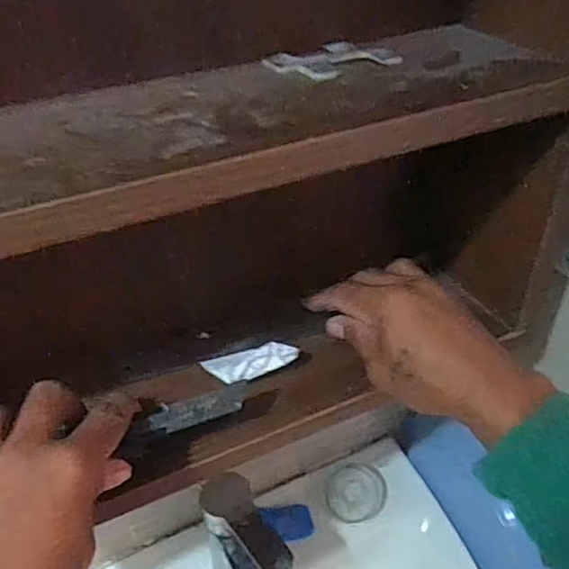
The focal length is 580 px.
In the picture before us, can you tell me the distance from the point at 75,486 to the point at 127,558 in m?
0.416

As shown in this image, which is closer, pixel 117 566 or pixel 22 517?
pixel 22 517

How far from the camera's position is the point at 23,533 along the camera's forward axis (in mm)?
253

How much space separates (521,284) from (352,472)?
0.365 metres

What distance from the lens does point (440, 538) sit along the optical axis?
2.176ft

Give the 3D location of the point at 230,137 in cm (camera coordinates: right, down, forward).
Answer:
(-2.6, -7.1, 27.9)

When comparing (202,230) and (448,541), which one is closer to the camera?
(202,230)

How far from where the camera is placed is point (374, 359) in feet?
1.271

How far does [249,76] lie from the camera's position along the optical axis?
34.5cm

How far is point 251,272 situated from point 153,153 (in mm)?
220

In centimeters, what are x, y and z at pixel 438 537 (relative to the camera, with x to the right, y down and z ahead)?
(17.7, 29.3, 66.5)

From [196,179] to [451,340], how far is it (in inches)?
7.40

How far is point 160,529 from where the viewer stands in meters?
0.653

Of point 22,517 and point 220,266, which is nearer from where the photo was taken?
point 22,517

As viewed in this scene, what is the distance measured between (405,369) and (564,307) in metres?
0.241

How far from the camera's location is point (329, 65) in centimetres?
35.3

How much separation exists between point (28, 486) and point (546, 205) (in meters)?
0.360

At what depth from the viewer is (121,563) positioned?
0.627 meters

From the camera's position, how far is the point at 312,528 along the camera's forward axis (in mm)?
670

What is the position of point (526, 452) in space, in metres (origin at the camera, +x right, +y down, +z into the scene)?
(0.141, 0.098, 0.335)

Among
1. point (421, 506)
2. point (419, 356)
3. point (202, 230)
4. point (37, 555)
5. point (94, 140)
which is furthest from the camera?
point (421, 506)

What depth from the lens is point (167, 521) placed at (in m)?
0.658

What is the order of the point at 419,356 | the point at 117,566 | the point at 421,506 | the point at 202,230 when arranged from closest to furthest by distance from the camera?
the point at 419,356 → the point at 202,230 → the point at 117,566 → the point at 421,506
